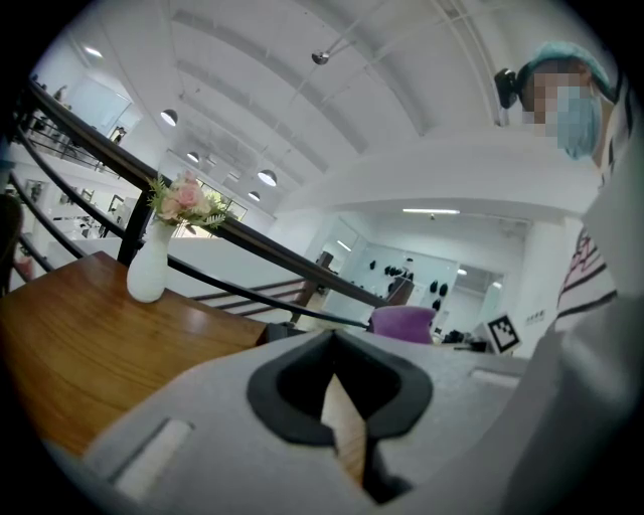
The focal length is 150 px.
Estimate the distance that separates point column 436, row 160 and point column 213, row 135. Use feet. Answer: 20.5 ft
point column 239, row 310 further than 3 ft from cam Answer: Yes
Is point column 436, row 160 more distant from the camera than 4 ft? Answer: Yes
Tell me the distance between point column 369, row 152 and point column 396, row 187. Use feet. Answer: 5.7 ft
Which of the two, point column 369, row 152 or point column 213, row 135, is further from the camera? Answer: Point column 213, row 135
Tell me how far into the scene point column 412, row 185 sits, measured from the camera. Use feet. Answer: 5.9 ft
